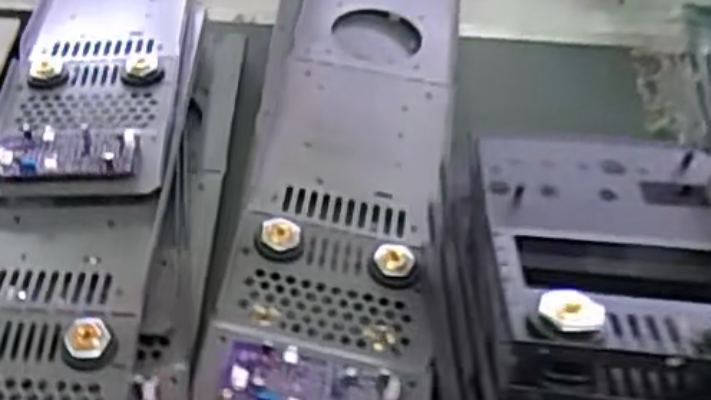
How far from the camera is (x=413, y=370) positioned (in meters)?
0.651

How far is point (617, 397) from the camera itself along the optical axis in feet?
1.646

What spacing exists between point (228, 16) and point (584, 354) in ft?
1.933

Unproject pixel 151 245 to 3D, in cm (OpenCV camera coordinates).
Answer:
(-15.5, 3.5, 67.8)

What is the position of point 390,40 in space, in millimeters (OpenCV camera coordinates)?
(31, -156, 920)

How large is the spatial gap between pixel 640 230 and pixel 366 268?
0.197m

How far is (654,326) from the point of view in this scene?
525 mm

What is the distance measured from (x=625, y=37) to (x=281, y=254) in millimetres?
463

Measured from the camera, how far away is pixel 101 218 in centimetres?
68.1

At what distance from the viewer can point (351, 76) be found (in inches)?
34.32

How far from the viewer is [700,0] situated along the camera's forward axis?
1.024m

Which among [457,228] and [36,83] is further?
[36,83]

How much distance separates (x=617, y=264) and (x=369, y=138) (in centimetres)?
27.7

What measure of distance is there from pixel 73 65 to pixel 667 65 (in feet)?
1.840

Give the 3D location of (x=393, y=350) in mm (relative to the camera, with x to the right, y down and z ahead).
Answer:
(24, 106, 665)

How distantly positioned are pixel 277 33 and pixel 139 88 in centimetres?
18.6

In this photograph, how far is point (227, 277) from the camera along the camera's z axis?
680 millimetres

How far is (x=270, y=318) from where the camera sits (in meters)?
0.663

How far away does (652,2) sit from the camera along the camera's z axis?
1.018 metres
